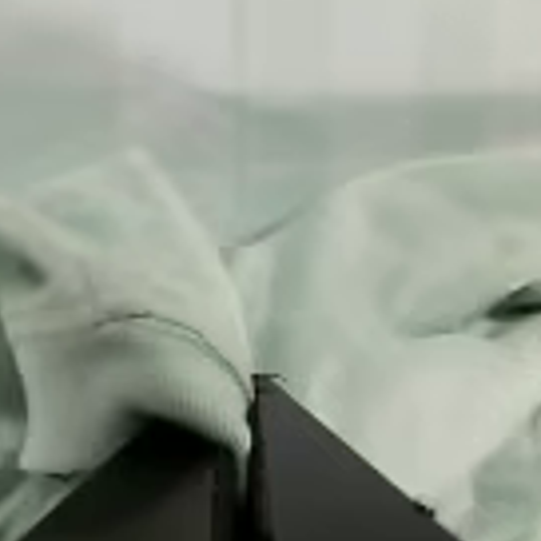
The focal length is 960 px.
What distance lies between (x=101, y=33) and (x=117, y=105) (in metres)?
0.02

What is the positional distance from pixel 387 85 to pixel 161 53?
9.1cm

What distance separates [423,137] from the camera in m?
0.35

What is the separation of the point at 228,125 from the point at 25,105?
0.217 feet

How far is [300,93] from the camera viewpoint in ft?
1.02

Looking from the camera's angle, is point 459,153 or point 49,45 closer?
point 49,45

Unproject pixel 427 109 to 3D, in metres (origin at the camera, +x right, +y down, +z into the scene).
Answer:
(0.057, -0.058, 0.345)

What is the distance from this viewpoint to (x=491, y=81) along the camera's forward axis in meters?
0.36

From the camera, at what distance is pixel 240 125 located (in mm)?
298

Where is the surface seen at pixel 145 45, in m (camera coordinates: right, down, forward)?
(-0.036, -0.065, 0.275)

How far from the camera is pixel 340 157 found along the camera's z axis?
12.73 inches

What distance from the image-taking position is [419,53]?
33.9cm

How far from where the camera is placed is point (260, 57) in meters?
0.30

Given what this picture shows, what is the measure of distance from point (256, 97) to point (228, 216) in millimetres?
39

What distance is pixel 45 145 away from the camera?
26.1 cm

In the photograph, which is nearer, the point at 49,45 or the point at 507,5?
the point at 49,45

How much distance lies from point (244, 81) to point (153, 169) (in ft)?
0.14

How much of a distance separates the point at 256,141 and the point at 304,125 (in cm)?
2.0

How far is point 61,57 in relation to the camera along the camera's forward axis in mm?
260

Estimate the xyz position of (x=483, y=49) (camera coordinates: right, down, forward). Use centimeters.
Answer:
(7.9, -8.3, 35.8)
